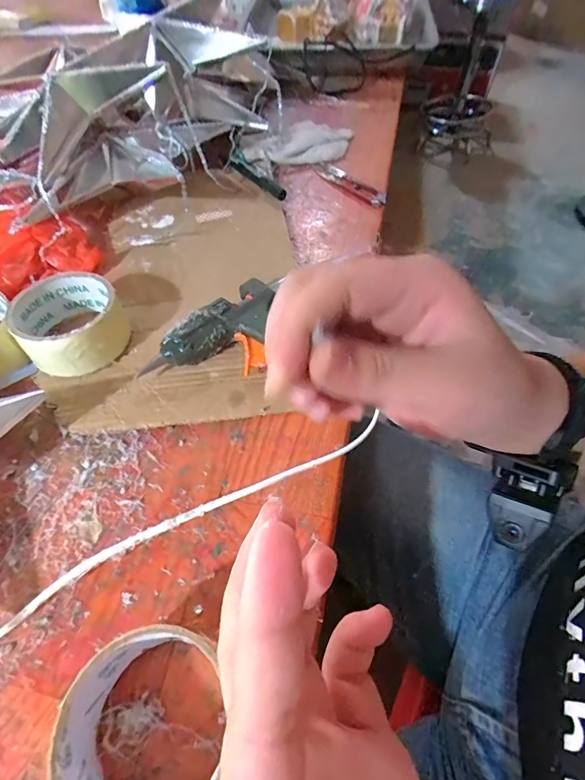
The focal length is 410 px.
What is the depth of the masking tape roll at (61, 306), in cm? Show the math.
Edges: (6, 325), (130, 325)
True size parallel to the image plane ≈ 10.5 cm
Size in the image = 130 − 6 = 124 px
Depth = focal length × true size ÷ size in the image = 410 × 10.5 ÷ 124 = 34.7 cm
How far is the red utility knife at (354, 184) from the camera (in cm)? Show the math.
Edges: (316, 166), (384, 203)
True size parallel to the image plane ≈ 9.4 cm
Size in the image = √((384 − 316)² + (203 − 166)²) = 77 px
Depth = focal length × true size ÷ size in the image = 410 × 9.4 ÷ 77 = 50.1 cm
